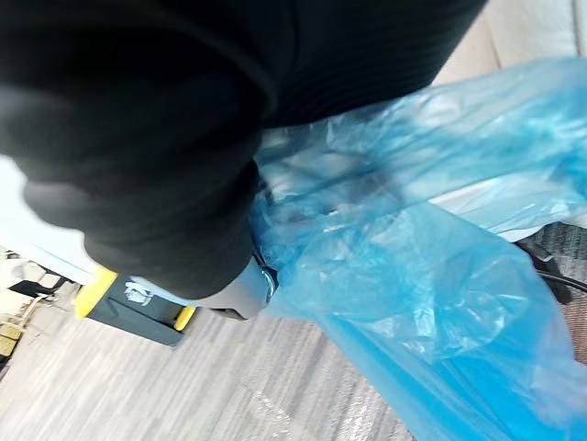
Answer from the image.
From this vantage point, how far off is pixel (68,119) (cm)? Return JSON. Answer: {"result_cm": 4.4}
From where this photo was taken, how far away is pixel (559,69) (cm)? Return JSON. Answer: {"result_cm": 10.4}
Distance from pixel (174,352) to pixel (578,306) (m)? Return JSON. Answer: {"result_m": 1.294}
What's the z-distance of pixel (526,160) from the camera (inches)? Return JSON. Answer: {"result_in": 4.8}
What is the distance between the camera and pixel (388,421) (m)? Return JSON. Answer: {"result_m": 0.569}
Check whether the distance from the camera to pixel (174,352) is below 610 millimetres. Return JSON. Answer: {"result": false}
